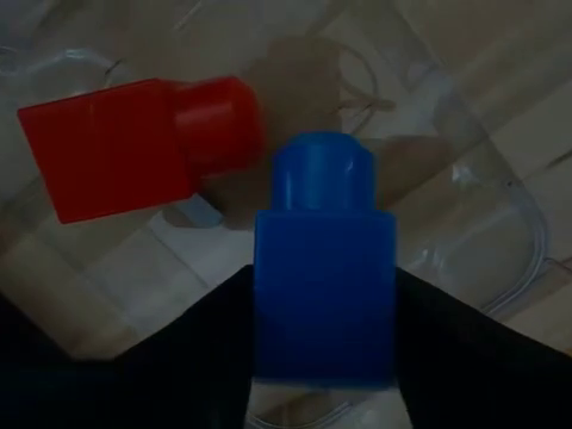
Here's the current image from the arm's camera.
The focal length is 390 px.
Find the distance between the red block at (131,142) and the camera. 10.1 centimetres
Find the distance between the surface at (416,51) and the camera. 12.4 centimetres
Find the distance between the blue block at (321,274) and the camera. 8.8 centimetres
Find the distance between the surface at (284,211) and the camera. 9.0 centimetres
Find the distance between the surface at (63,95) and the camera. 13.2 centimetres
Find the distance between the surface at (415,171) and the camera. 13.6 centimetres
